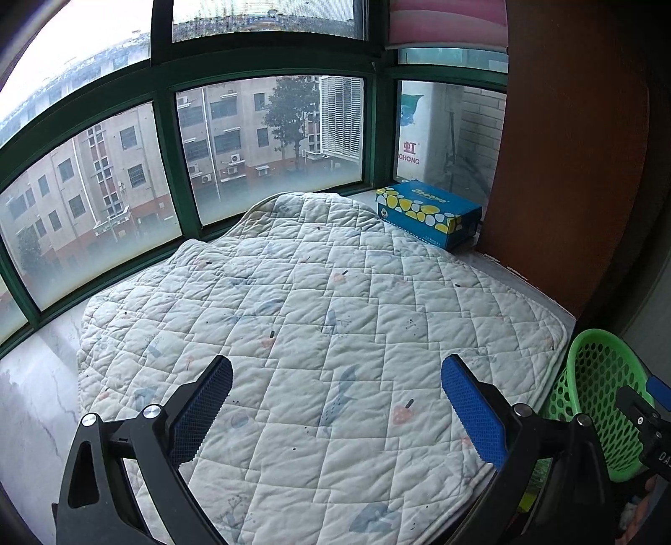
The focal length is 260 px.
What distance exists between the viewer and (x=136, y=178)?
1.463 ft

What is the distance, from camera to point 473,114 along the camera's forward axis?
0.89m

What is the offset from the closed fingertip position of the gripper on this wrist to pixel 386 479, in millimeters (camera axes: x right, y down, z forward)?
(54, 170, 81)

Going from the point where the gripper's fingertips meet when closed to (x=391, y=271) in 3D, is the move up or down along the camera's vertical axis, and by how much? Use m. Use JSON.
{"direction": "up", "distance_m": 0.060}

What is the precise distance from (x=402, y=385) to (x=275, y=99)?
0.71m

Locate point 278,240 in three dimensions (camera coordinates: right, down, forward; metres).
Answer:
(-0.131, -0.103, 0.581)

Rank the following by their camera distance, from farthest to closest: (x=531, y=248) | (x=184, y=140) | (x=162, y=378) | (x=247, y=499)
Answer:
(x=184, y=140) → (x=531, y=248) → (x=162, y=378) → (x=247, y=499)

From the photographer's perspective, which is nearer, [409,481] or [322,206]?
[409,481]

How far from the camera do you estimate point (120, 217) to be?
46.6cm

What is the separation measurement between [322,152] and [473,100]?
829 millimetres

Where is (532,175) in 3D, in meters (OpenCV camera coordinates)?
(0.374, -0.208, 0.348)

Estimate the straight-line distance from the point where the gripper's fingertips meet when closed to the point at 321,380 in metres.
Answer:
0.20

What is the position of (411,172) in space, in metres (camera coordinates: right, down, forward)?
(0.330, -0.488, 1.006)

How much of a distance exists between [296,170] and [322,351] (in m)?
0.57

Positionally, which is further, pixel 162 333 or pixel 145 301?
pixel 145 301

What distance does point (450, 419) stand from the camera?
258mm

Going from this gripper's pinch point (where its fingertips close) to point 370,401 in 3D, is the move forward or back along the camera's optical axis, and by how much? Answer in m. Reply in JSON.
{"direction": "forward", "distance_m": 0.158}

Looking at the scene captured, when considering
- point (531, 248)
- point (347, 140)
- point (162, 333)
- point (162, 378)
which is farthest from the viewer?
point (347, 140)

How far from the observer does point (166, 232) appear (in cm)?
57.1

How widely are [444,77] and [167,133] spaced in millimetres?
710

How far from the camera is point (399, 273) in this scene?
474 millimetres

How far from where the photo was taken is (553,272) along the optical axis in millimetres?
382

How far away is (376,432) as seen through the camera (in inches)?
10.14

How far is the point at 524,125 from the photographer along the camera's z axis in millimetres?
312

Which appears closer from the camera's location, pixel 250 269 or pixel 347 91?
pixel 250 269

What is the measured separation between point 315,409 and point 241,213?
58.7cm

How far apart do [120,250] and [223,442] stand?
0.58 meters
